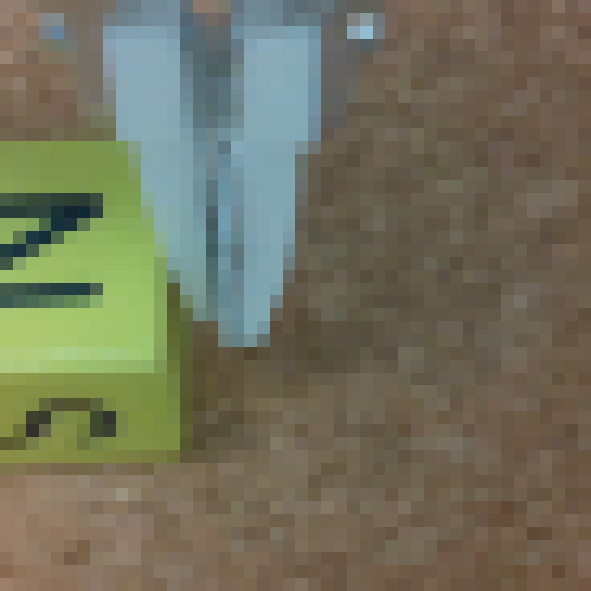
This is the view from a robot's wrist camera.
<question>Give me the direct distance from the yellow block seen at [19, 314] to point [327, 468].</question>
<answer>7.6 cm</answer>
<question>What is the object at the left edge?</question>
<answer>It is a yellow-green block with dark markings on it.</answer>
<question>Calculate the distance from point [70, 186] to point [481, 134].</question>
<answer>7.9 cm</answer>
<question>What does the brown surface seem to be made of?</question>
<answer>Cork or something similar</answer>
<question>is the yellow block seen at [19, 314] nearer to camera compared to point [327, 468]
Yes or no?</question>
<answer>No</answer>
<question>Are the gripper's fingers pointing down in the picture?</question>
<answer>Yes, they are</answer>
